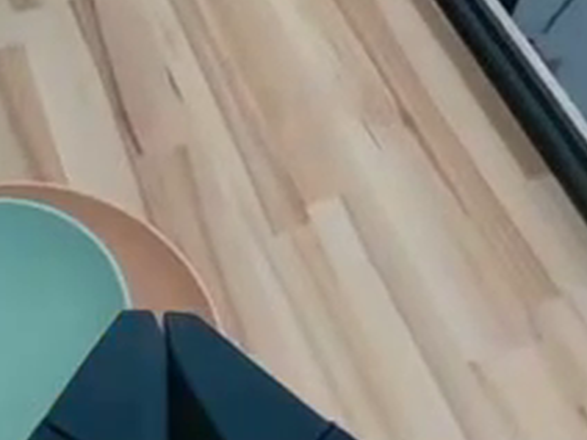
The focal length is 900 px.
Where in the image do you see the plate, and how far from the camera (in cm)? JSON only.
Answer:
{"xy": [161, 267], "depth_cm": 52.5}

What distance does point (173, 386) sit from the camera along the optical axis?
8.4 cm

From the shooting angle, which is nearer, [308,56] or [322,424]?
[322,424]

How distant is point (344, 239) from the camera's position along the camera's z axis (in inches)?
22.53

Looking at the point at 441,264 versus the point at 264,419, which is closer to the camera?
the point at 264,419

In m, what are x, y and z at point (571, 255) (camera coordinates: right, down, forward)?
(0.160, 0.021, 0.584)

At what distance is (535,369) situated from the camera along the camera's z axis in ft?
1.779

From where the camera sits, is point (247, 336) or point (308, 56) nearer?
point (247, 336)

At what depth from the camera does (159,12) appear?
2.146ft

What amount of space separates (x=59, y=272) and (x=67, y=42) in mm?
224

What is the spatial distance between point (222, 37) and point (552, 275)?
0.268 m

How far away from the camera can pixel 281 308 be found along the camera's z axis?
542 millimetres

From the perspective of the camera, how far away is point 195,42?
0.643 meters

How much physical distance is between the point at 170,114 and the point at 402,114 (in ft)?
0.509

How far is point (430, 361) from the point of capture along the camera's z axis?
53.7 centimetres

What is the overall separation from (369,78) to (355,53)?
2.4 cm

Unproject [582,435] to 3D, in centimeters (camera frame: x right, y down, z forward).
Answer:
(14.9, 11.5, 52.6)

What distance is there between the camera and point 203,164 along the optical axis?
0.588 meters
